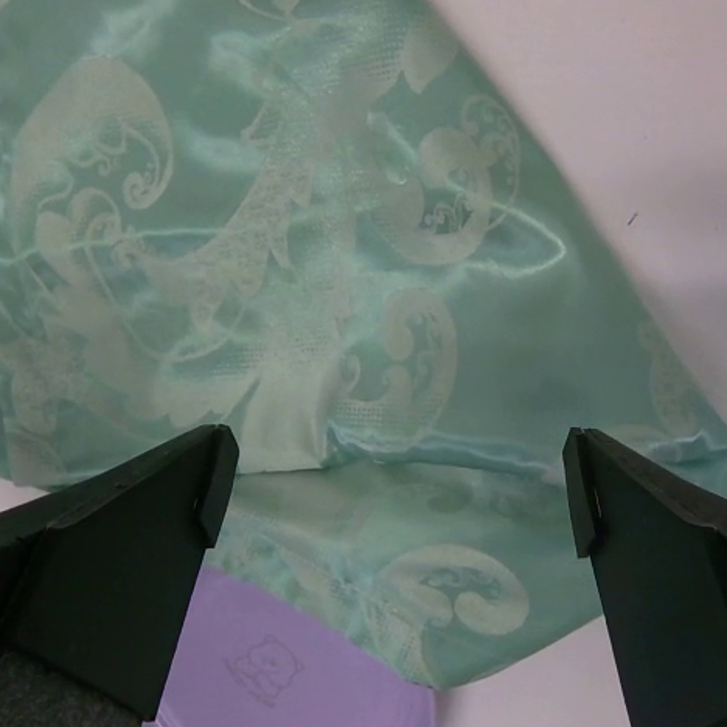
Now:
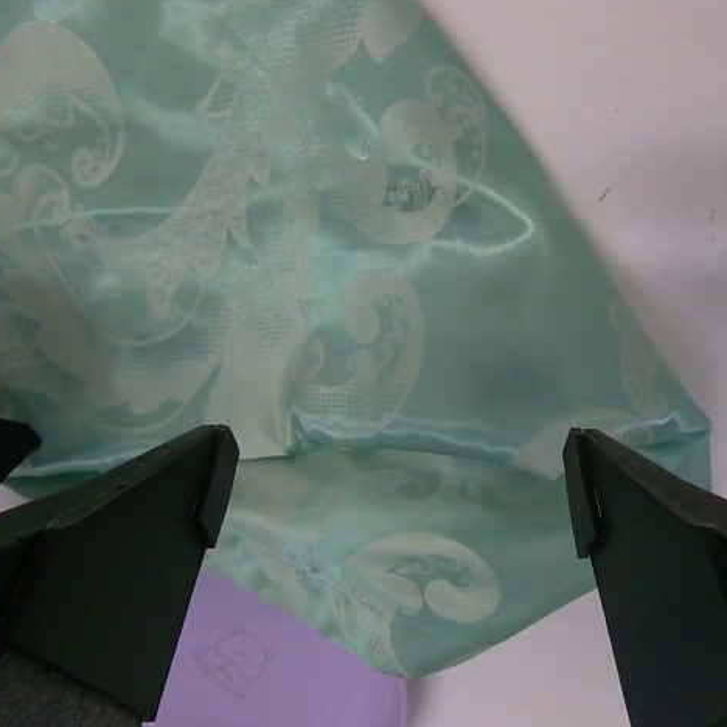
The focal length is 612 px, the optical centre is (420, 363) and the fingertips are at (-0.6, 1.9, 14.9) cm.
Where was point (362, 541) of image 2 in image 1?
[395, 553]
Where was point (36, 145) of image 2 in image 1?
[91, 170]
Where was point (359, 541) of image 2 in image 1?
[392, 553]
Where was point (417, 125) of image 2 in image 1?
[453, 151]
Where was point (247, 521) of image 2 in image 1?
[283, 531]
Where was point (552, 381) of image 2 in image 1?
[583, 398]
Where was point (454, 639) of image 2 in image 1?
[483, 651]
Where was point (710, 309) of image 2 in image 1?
out of view
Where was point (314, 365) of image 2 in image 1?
[350, 381]
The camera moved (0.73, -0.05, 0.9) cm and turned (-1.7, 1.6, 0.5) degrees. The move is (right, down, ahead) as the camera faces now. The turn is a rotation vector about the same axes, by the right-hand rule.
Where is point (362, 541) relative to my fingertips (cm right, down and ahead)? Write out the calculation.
Match in image 1: (395, 553)
Lens distortion: small
Corrected for the turn = (395, 553) rotated by (1.7, -1.6, -0.5) degrees = (380, 534)
Shift in x = 380 - 362 = 18 px
Pixels from centre = 380 - 420 = -40 px
Depth = (focal length * move right - pixels from centre * move ahead) / shift = (612 * 0.73 - (-40) * 0.9) / 18 = (446.76 - (-36)) / 18 = 482.76 / 18 = 26.8 cm
Right of the camera = (x - centre x) * depth / focal length = (362 - 420) * 26.8 / 612 = -2.5 cm
Down from the camera = (y - centre y) * depth / focal length = (541 - 363) * 26.8 / 612 = 7.8 cm
Offset = (right, down, depth) - fingertips = (-2.5, 7.8, 26.8) - (-0.6, 1.9, 14.9) = (-1.9, 5.9, 11.9) cm
Between the fingers? no
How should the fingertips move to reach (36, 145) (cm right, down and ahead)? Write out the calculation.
Match in image 1: (91, 170)
Lens distortion: small
Corrected for the turn = (91, 170) rotated by (1.7, -1.6, -0.5) degrees = (63, 150)
Shift in x = 63 - 36 = 27 px
Pixels from centre = 63 - 420 = -357 px
Depth = (focal length * move right - pixels from centre * move ahead) / shift = (612 * 0.73 - (-357) * 0.9) / 27 = (446.76 - (-321.3)) / 27 = 768.06 / 27 = 28.4 cm
Right of the camera ~ -18.1 cm
Down from the camera ~ -10.3 cm
Offset = (right, down, depth) - fingertips = (-18.1, -10.3, 28.4) - (-0.6, 1.9, 14.9) = (-17.5, -12.2, 13.5) cm
Between the fingers? no
